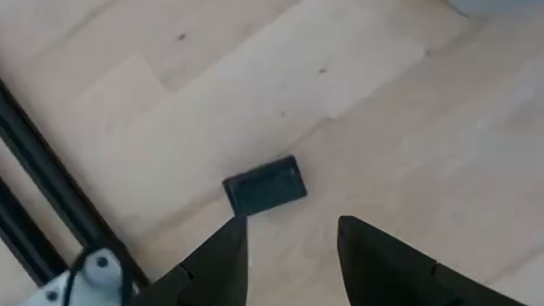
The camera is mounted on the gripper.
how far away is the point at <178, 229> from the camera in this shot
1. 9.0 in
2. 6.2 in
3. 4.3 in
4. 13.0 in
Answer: 4.
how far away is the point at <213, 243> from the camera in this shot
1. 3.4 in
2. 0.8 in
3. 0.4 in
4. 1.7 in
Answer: 1.
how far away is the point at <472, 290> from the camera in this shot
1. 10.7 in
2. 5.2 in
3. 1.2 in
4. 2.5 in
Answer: 4.
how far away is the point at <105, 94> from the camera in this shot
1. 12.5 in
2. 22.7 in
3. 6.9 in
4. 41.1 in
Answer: 1.
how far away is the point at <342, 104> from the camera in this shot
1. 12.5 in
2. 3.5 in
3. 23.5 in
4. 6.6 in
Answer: 1.
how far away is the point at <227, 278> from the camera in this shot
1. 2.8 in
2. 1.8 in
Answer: 1.
